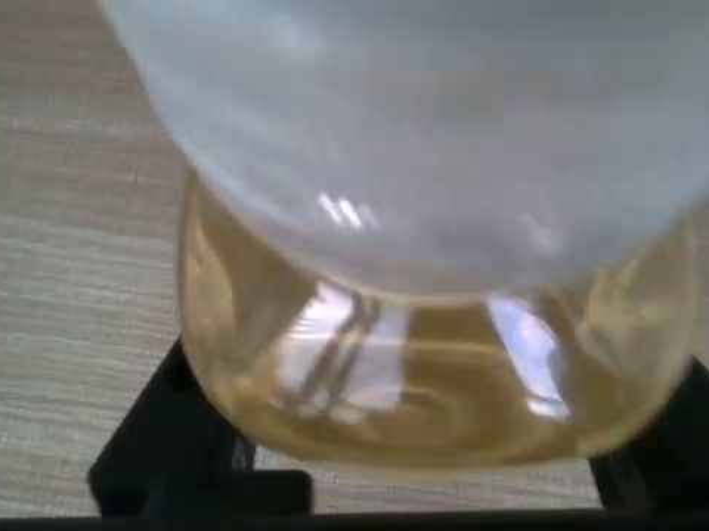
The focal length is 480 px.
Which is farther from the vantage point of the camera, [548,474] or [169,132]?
[169,132]

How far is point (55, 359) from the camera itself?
19.0 centimetres

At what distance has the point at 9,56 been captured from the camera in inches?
9.66

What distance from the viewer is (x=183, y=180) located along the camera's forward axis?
21.9 cm

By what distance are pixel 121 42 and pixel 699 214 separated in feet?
0.969

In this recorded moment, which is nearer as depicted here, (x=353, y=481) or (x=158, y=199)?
(x=353, y=481)

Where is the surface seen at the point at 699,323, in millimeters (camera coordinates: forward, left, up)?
(199, -145, -25)

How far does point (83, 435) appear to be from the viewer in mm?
180

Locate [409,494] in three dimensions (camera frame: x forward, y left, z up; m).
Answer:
(0.173, -0.020, -0.083)

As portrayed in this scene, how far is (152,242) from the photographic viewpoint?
20.8 cm

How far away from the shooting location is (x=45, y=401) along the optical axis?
7.24 inches

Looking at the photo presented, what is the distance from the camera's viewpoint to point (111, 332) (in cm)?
19.4

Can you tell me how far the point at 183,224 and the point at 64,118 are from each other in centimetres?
8.8

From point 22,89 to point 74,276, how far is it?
109 millimetres

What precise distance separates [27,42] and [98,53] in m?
0.039

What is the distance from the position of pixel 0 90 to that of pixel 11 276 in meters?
0.102

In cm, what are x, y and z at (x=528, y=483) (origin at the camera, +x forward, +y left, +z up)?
(17.6, -6.4, -8.0)

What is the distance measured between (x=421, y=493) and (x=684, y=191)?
187mm

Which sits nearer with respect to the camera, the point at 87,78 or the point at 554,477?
the point at 554,477

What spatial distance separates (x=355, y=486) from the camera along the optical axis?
175mm

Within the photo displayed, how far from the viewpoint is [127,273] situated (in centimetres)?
20.3
